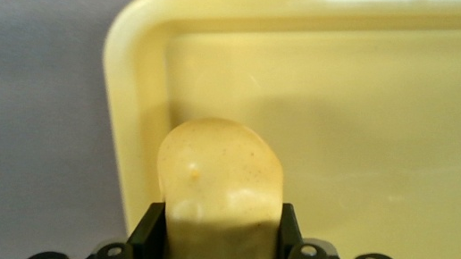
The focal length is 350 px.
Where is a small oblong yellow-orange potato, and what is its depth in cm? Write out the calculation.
Location: (219, 171)
Edges: (165, 216), (280, 216)
Apparent size = 280 - 165 = 115 px
True size: about 4.6 cm
Distance = focal length * true size / apparent size = 350 * 4.6 / 115 = 14.0 cm
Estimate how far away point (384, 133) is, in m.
0.211
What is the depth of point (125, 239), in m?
0.129
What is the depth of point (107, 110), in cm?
20.8
